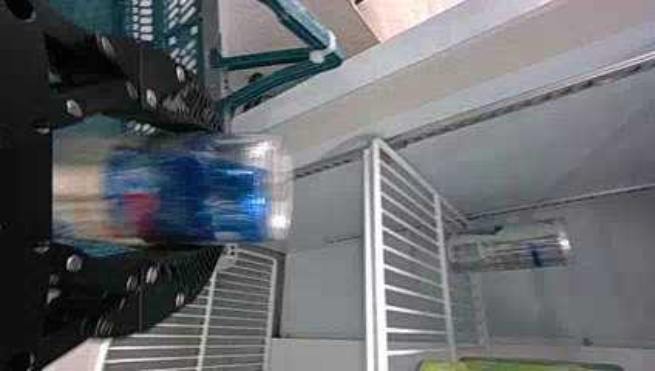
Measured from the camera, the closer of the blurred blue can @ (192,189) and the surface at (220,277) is the blurred blue can @ (192,189).
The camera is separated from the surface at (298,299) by 740 millimetres.
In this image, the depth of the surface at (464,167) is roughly 393 millimetres.
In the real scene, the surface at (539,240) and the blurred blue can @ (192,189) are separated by 364 millimetres, point to point.
